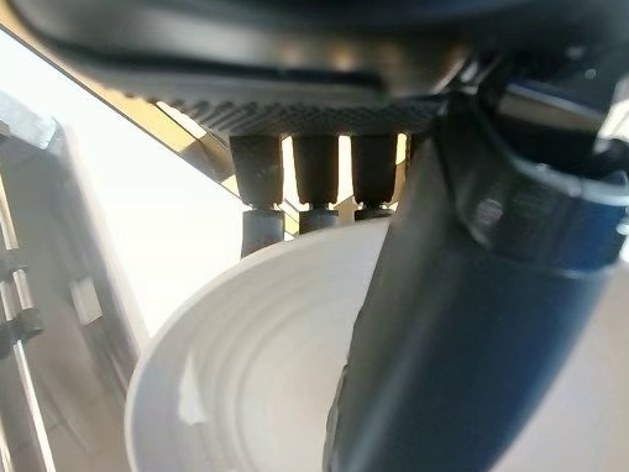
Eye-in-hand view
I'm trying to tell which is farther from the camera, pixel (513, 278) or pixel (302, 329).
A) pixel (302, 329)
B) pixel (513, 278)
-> A
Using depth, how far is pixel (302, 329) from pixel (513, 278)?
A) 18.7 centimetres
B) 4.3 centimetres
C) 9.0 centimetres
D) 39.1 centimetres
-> C
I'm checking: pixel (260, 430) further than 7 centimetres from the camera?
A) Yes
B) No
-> A
